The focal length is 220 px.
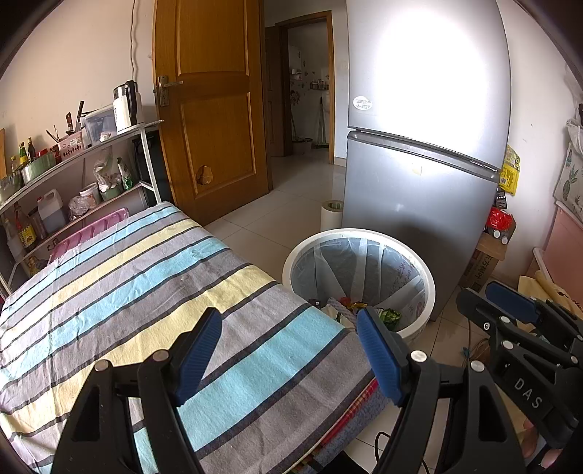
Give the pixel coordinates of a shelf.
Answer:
[70, 161]

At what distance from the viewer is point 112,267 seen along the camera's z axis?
0.960ft

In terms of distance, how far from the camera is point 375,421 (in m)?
0.486

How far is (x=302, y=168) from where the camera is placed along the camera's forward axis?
2.324 metres

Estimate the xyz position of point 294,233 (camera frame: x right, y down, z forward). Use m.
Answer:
(0.035, -0.097, 1.280)

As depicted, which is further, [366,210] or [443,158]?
[366,210]

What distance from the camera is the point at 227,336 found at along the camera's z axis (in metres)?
0.202

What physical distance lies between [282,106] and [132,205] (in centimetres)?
221.1

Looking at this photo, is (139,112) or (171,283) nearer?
(171,283)

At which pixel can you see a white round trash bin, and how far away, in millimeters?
[430, 287], 288 millimeters

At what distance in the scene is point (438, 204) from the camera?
0.511 m

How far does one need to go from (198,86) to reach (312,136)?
8.623ft

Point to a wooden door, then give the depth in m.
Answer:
[211,109], 1.068 m

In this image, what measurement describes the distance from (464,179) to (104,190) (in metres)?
1.553

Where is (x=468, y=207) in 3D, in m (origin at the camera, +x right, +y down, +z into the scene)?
(0.486, -0.117, 0.453)

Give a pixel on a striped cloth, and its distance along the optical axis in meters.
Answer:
(145, 291), 0.251 meters

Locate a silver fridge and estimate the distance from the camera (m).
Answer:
[418,182], 0.524 m

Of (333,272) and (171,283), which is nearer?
(171,283)

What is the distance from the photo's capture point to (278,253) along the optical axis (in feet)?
3.749

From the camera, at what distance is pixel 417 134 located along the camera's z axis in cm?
46.2

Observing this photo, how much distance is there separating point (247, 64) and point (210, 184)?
34.05 inches

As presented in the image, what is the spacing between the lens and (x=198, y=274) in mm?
278
